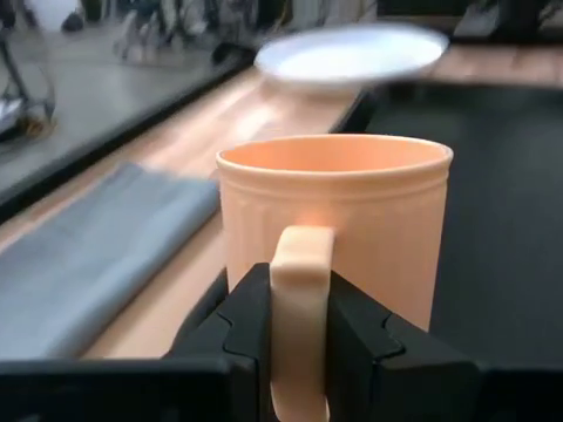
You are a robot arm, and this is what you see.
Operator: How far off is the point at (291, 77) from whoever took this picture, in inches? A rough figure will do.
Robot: Along the camera's viewing axis, the point at (291, 77) is 20 inches out.
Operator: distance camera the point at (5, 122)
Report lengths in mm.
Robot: The distance from the camera to the point at (5, 122) is 2793 millimeters.
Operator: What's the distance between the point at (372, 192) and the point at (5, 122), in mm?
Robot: Taking depth into account, the point at (372, 192) and the point at (5, 122) are 3521 millimeters apart.
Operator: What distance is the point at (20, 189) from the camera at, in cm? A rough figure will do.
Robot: The point at (20, 189) is at a depth of 34 centimeters.
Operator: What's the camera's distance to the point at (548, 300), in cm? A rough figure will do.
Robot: The camera sees the point at (548, 300) at a depth of 22 centimeters.
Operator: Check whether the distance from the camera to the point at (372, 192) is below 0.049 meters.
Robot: nope
